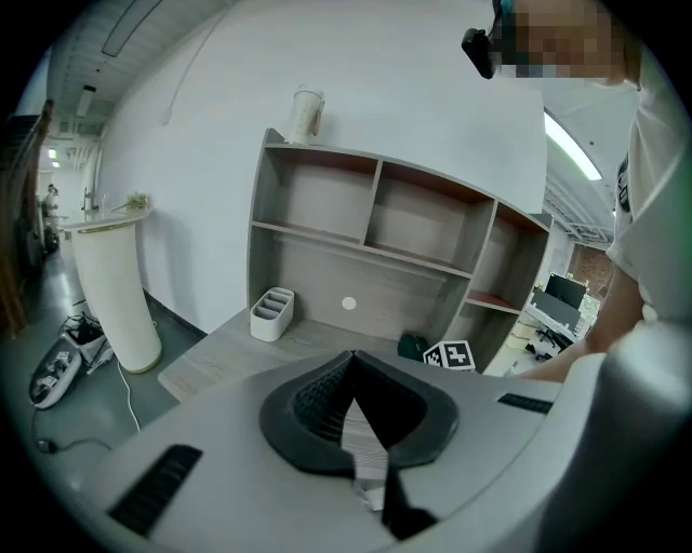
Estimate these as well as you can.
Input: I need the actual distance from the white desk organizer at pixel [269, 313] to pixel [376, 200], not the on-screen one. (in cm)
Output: Close to 49.3 cm.
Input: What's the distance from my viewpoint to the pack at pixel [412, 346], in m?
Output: It's about 0.500 m away.
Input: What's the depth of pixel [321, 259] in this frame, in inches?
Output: Close to 21.7 in.
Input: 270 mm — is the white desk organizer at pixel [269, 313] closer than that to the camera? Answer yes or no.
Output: No.
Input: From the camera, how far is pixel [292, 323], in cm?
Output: It's 57.8 cm away.
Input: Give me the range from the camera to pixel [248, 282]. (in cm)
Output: I'd say 46.5 cm.
